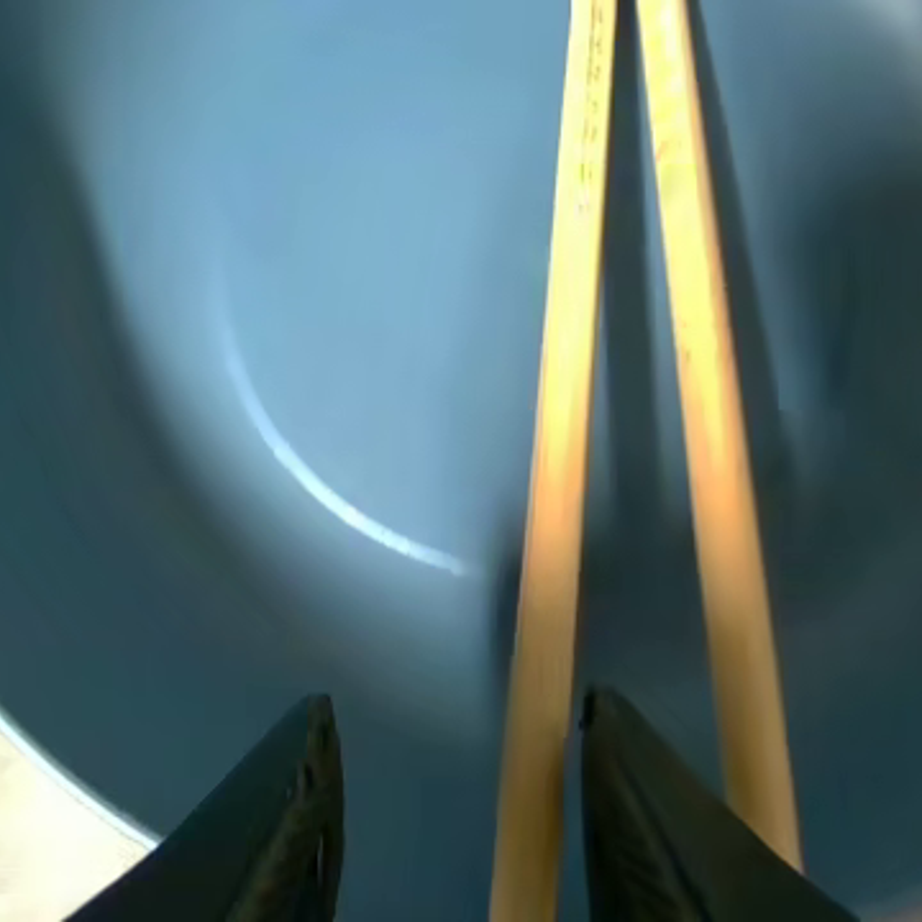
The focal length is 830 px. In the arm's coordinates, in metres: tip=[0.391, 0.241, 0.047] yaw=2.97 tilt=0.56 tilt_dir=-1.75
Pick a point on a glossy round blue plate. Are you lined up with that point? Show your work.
Glossy round blue plate: at (144, 385)
Going straight down, the gripper lands at: (442, 701)
Error right in the image ≈ -0.053 m
Error up in the image ≈ 0.053 m
Image right, in the arm's axes = (cos(yaw), sin(yaw)) = (cos(2.97), sin(2.97)) = (-0.985, 0.171)
Image up, in the arm's axes = (-sin(yaw), cos(yaw)) = (-0.171, -0.985)
Move = error right × image right + error up × image up = -0.053 × (-0.985, 0.171) + 0.053 × (-0.171, -0.985) = (0.043, -0.061) m
Target = tip + move = (0.391, 0.241) + (0.043, -0.061) = (0.434, 0.180) m
Distance to move = √(0.043² + (-0.061)²) = 0.075 m
Lined up (within 0.02 m)? 0.075 ≥ 0.02, so no
